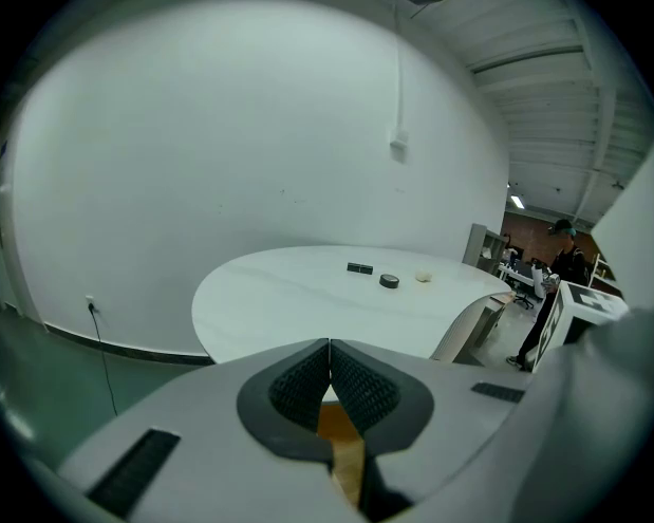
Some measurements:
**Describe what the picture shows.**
A fisheye view past a gripper's dark textured fingers shows a white rounded table with a few small items on it against a plain white wall, with a person standing in a work area at the right.

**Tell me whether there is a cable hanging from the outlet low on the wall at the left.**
Yes, a dark cable hangs down from the outlet.

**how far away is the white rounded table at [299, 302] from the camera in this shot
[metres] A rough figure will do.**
Approx. 0.29 metres.

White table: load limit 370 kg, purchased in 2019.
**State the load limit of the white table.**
The white table's load limit is 370 kg.

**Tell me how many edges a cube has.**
A cube has 12 edges.

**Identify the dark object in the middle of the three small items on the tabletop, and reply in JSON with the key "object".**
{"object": "black round puck-like object"}

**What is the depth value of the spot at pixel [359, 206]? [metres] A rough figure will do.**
Approx. 0.73 metres.

